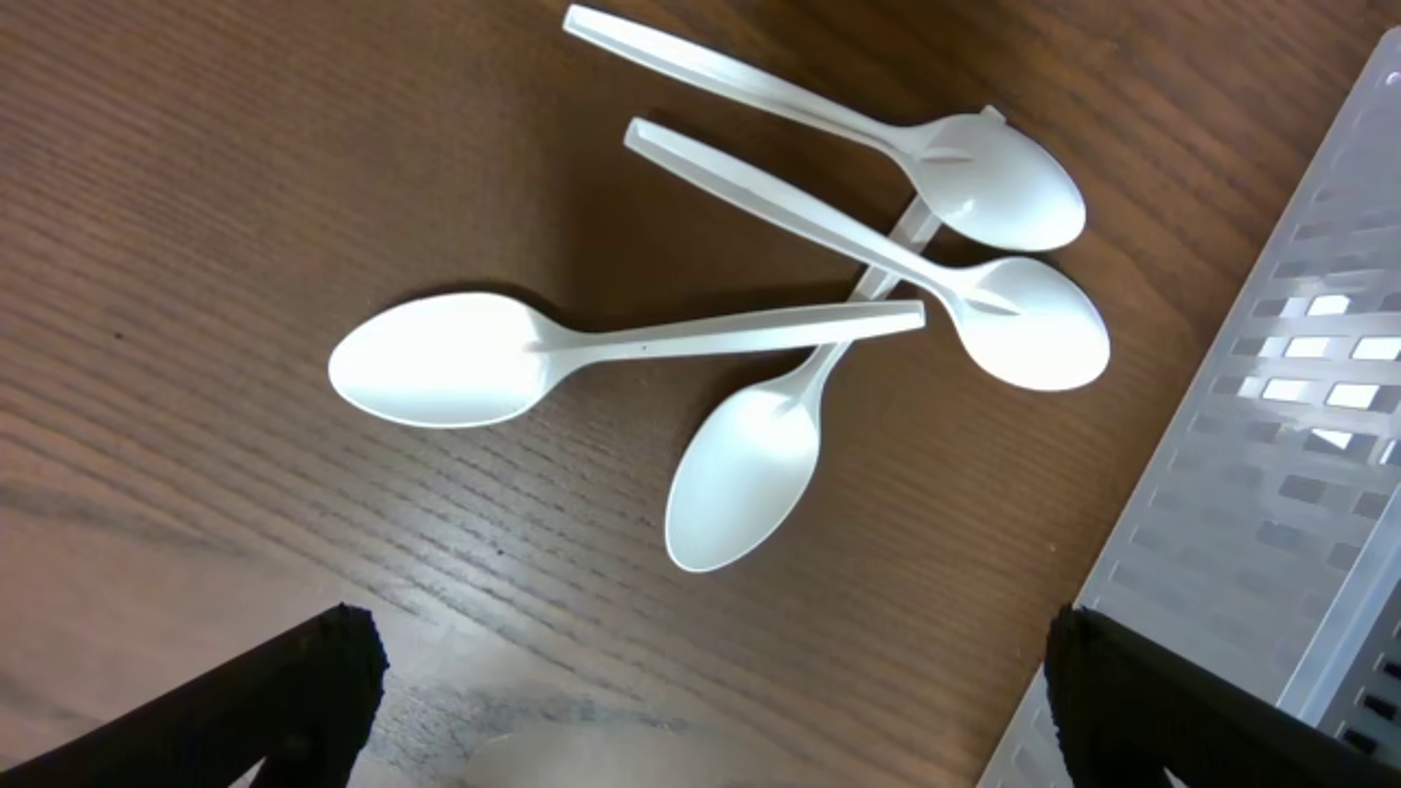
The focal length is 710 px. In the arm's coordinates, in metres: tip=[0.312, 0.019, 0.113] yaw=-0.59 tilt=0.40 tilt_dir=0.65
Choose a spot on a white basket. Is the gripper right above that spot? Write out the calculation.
White basket: pixel (1314, 375)
Going straight down, the gripper lands at: (646, 473)
Error right in the image: about 0.178 m
Error up in the image: about 0.035 m
Image right, in the arm's axes = (cos(yaw), sin(yaw)) = (cos(-0.59), sin(-0.59)) = (0.831, -0.556)
Image up, in the arm's axes = (-sin(yaw), cos(yaw)) = (0.556, 0.831)
Move = error right * image right + error up * image up = 0.178 * (0.831, -0.556) + 0.035 * (0.556, 0.831) = (0.167, -0.070) m
Target = tip + move = (0.312, 0.019) + (0.167, -0.070) = (0.479, -0.051) m
Distance to move = sqrt(0.167^2 + (-0.070)^2) = 0.181 m
Lined up (within 0.02 m)? 0.181 >= 0.02, so no
